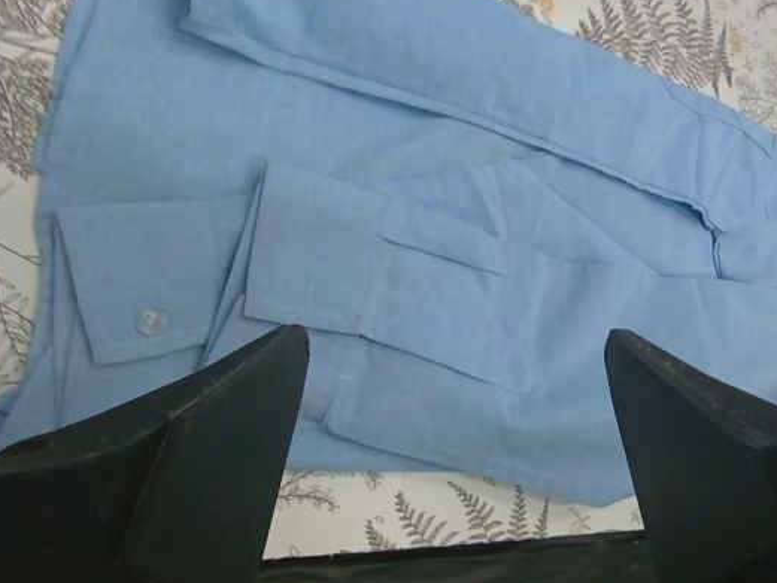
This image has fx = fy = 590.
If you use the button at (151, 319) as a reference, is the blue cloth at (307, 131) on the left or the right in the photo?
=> right
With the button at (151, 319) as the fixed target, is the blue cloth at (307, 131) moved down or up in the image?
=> down
